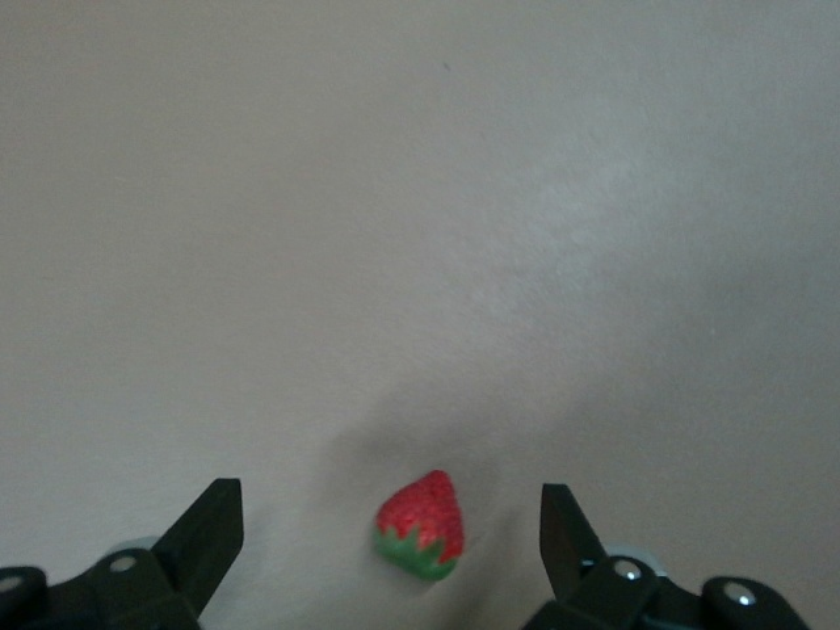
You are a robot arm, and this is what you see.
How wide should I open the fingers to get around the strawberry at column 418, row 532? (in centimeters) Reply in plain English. Side to side, the width of the strawberry at column 418, row 532 is about 3.1 centimeters.
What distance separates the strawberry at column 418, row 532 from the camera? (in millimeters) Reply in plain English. Along the camera's viewing axis, the strawberry at column 418, row 532 is 176 millimeters out.
